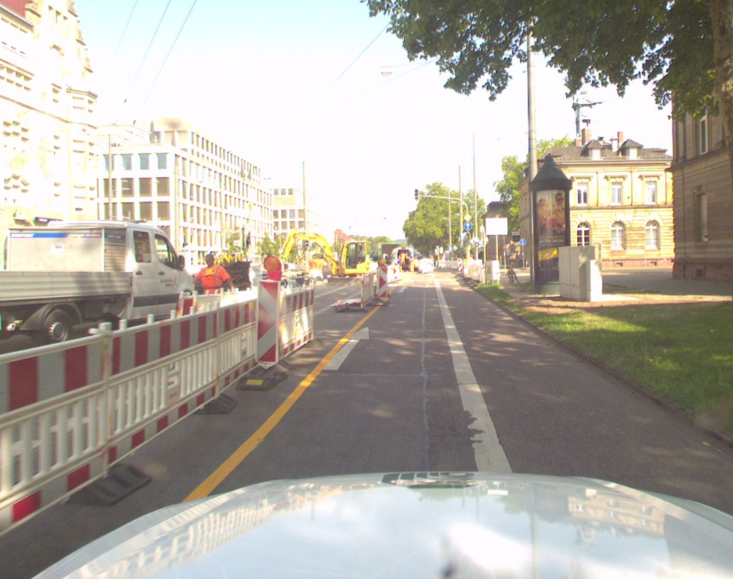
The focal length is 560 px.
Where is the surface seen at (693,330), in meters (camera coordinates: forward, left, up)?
(9.21, -5.63, -0.69)

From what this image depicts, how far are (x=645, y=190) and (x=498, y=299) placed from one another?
40.9 meters

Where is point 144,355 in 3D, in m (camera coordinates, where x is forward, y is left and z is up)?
(4.53, 1.67, -0.48)

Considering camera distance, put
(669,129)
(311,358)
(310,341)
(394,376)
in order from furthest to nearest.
(669,129) > (310,341) > (311,358) > (394,376)

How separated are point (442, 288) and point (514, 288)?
4.55 meters

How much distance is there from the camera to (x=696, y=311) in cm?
1135

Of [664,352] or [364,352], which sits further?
[364,352]

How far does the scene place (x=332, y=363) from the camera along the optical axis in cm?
856

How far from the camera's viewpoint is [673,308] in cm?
1265

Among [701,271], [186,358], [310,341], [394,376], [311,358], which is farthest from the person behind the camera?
[701,271]

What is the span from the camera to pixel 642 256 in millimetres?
52213

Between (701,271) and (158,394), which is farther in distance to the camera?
(701,271)

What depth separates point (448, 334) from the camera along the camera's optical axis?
11.7 m

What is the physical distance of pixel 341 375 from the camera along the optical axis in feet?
25.3

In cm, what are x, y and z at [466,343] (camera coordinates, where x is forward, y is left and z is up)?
(1031, -189, -97)

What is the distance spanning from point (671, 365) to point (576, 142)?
5956 centimetres

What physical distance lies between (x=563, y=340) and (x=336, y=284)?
23568 mm

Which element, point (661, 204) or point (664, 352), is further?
point (661, 204)

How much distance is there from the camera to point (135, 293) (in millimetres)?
11902

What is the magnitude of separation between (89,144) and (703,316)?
48.6 meters

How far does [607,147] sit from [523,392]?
5599 cm

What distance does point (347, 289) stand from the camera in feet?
93.0

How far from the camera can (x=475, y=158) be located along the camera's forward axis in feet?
178
